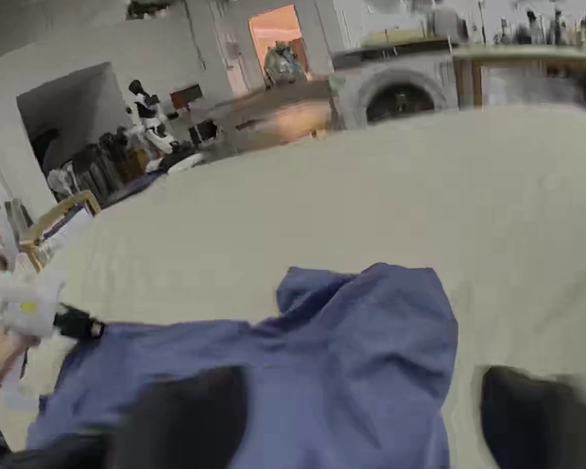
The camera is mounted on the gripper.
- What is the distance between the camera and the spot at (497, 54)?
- roughly 0.921 metres
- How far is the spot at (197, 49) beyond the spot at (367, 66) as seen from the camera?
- roughly 4.153 metres
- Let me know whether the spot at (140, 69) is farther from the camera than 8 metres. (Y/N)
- N
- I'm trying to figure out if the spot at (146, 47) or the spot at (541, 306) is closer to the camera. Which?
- the spot at (541, 306)
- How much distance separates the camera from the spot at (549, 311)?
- roughly 0.182 metres
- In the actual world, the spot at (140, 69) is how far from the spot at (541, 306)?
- roughly 6.405 metres
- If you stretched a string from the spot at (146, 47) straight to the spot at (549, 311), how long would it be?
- roughly 6.757 metres
